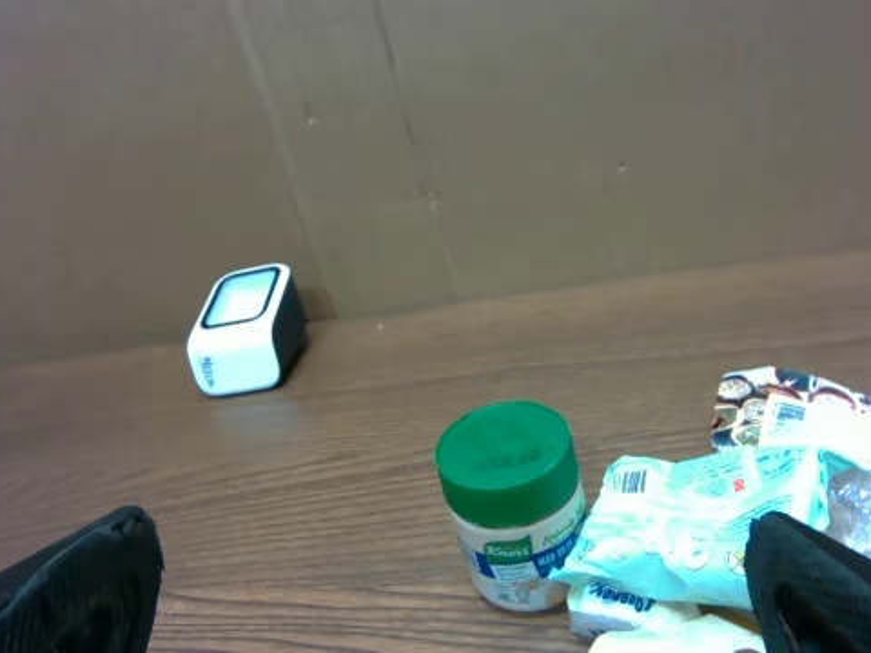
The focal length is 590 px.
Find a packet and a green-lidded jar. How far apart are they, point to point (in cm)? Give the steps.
Packet: at (659, 545), depth ~ 24.1 cm
Green-lidded jar: at (505, 454), depth ~ 27.1 cm
Gap across the image ~ 6.9 cm
Depth gap = 27.1 - 24.1 = 3.0 cm
Total distance = sqrt(gap across the image**2 + depth gap**2) = sqrt(6.9**2 + 3.0**2) = 7.5 cm
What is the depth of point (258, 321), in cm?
55.8
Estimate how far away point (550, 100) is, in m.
0.55
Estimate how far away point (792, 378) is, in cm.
30.4
